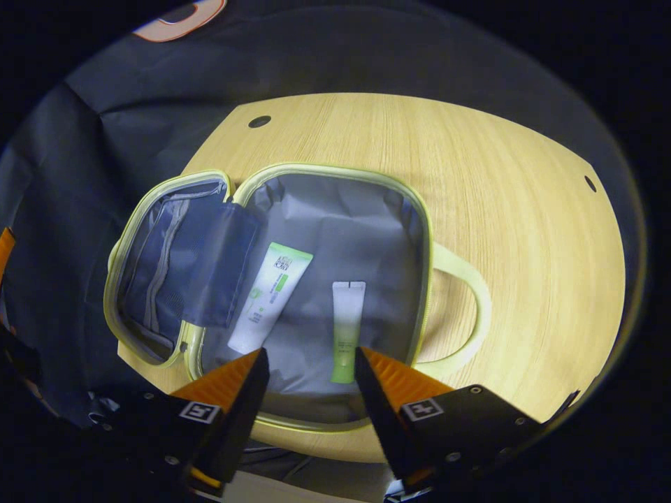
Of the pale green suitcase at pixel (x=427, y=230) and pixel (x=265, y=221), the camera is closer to the pale green suitcase at pixel (x=427, y=230).
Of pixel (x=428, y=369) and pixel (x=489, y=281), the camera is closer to pixel (x=428, y=369).
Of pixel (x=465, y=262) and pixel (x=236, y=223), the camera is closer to pixel (x=465, y=262).
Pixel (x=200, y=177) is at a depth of 27 cm.
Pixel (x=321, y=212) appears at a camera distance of 29 cm.
